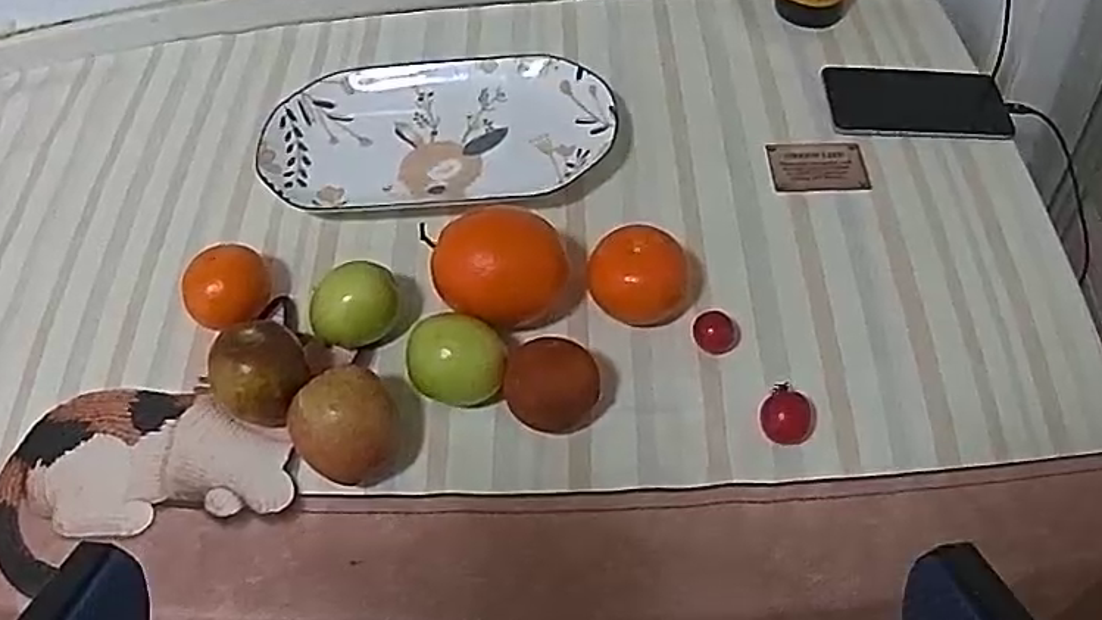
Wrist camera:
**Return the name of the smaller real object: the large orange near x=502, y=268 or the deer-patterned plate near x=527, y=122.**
the large orange

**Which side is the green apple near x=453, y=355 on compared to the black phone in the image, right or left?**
left

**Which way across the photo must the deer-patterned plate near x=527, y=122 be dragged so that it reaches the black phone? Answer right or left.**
right

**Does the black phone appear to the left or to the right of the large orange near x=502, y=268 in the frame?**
right

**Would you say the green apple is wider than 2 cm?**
yes

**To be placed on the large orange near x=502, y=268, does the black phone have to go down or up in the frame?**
down

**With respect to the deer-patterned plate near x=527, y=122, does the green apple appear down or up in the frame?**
down

